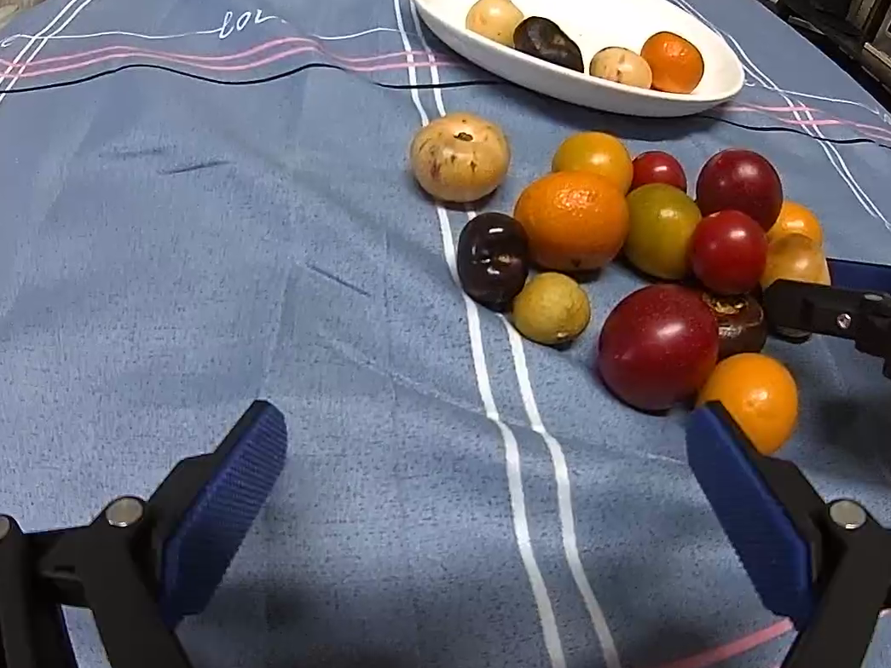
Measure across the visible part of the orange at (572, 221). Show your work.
True size ≈ 4.3 cm
Endpoints: (518, 221), (628, 221)
Apparent size = 628 - 518 = 110 px
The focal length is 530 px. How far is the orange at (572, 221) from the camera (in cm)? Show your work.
Distance from the camera = focal length * true size / apparent size = 530 * 4.3 / 110 = 20.7 cm
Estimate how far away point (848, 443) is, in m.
0.168
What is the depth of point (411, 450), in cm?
14.4
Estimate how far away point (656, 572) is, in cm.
12.6
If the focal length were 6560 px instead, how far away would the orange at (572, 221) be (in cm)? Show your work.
Distance from the camera = focal length * true size / apparent size = 6560 * 4.3 / 110 = 256.4 cm
